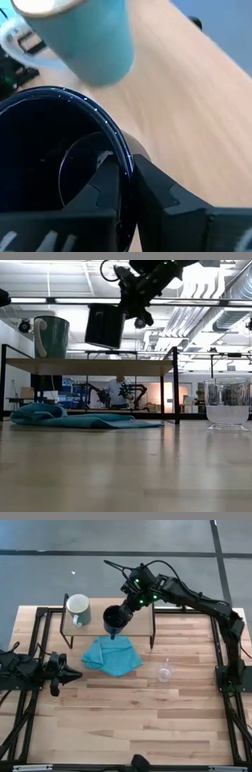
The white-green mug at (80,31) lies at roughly 18.9 cm from the camera.
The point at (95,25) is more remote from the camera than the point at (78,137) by 4.0 cm.
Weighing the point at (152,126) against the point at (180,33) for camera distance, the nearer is the point at (152,126).
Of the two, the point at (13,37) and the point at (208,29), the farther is the point at (208,29).
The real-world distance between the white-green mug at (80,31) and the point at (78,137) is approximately 9.6 cm.
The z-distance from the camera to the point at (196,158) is 21.2 cm.
